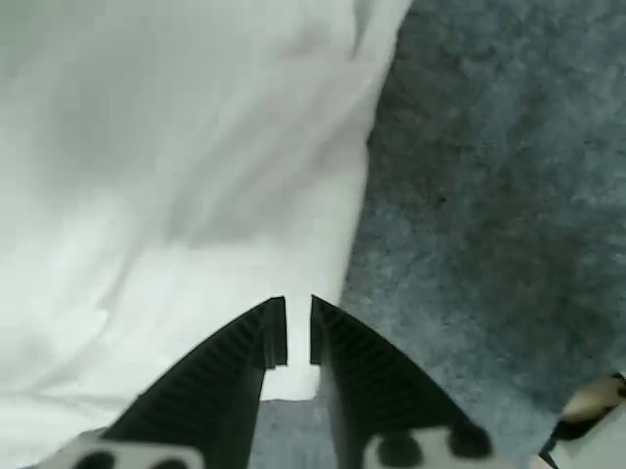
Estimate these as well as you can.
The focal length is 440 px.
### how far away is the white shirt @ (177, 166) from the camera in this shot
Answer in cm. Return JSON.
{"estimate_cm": 14.8}

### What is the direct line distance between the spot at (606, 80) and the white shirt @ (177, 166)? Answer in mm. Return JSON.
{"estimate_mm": 145}

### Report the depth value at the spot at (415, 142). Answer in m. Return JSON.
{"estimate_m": 0.150}

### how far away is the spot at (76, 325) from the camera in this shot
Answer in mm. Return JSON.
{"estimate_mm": 160}

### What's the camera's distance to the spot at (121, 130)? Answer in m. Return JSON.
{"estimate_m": 0.144}

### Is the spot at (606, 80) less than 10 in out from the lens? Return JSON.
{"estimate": true}

